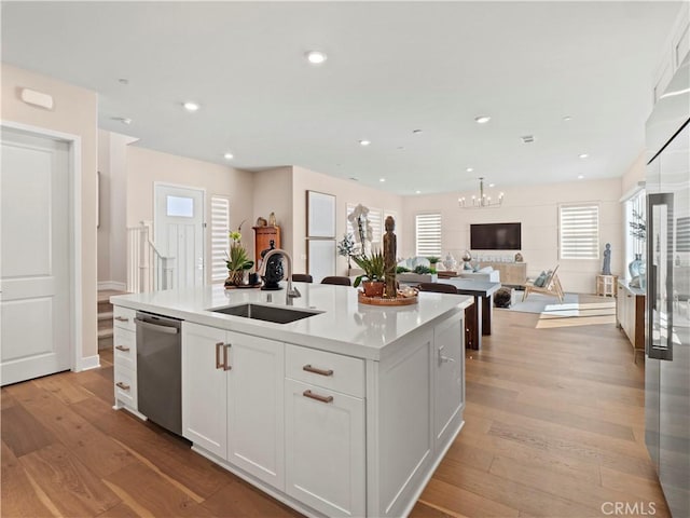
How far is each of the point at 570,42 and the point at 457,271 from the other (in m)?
5.63

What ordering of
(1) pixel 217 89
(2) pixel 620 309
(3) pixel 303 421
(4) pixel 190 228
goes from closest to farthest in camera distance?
1. (3) pixel 303 421
2. (1) pixel 217 89
3. (2) pixel 620 309
4. (4) pixel 190 228

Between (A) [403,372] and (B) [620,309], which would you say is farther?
(B) [620,309]

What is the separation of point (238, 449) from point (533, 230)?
958 cm

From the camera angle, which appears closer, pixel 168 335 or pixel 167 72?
pixel 168 335

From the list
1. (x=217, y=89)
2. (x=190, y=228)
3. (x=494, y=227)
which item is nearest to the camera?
(x=217, y=89)

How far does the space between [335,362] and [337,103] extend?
315 centimetres

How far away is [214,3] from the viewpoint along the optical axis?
7.37 feet

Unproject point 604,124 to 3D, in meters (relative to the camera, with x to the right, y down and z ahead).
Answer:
(3.25, -1.68, 4.46)

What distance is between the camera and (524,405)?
9.04 ft

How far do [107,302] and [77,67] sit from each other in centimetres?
283

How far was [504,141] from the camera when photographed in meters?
5.22

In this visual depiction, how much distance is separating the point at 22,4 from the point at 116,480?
9.61 feet

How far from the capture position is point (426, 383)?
5.88ft

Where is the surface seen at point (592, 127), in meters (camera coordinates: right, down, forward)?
(3.18, -1.69, 4.59)

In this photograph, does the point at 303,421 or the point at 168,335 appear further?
the point at 168,335

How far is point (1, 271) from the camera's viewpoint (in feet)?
10.2

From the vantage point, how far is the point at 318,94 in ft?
11.8

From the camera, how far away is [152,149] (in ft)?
18.4

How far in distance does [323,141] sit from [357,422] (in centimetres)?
451

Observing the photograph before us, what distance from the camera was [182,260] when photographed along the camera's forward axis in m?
6.05

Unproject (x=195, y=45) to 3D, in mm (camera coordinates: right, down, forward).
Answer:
(-1136, -1620, 2715)

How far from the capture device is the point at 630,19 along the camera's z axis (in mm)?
2383
